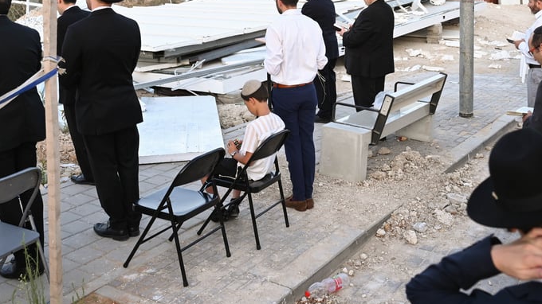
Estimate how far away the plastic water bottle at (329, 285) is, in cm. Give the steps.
Edge pixels: (304, 294), (348, 279)
Actual size ≈ 32.8 cm
Size in pixels = √((348 − 304)² + (294 − 279)²) = 46 px
Focal length ≈ 620 px
Distance = focal length × actual size ÷ size in pixels = 620 × 32.8 ÷ 46 = 442.1 cm
